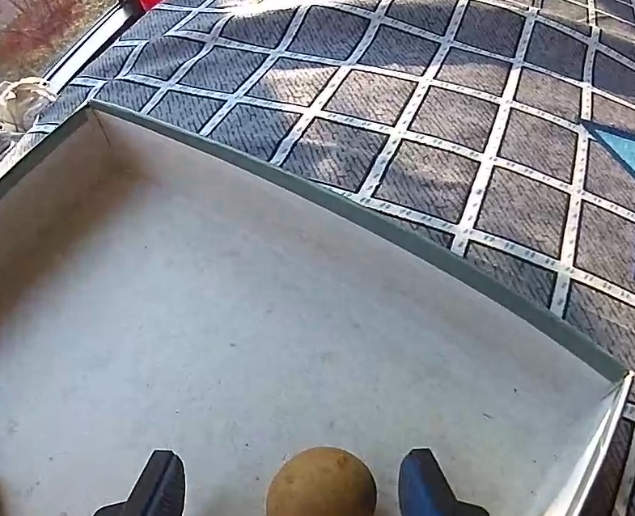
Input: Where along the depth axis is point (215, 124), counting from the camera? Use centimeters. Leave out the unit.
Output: 21.6
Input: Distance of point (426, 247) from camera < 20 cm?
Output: yes
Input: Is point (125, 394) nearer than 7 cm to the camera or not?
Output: no
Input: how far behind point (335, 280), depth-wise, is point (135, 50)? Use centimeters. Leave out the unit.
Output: 9.8
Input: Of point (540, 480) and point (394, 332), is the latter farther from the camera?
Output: yes
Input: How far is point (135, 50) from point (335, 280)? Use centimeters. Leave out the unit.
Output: 19.3
